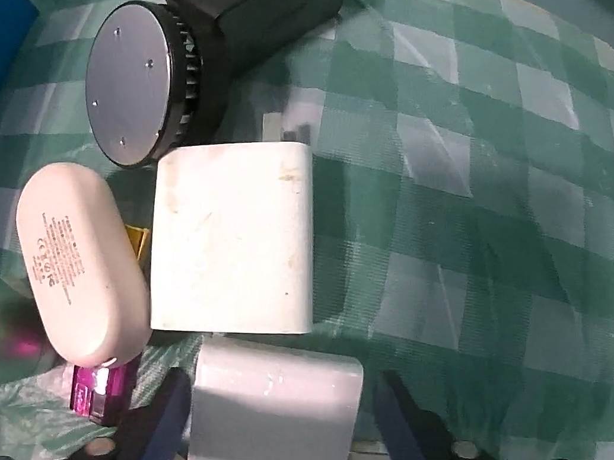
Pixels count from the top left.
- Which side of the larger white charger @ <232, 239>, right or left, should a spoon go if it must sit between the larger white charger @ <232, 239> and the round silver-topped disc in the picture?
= left
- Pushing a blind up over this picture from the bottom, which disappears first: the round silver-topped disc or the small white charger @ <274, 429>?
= the small white charger
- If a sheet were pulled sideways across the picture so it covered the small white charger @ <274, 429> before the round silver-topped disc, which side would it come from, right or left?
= right
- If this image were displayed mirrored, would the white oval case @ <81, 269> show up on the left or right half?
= right
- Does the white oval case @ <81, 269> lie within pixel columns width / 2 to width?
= no
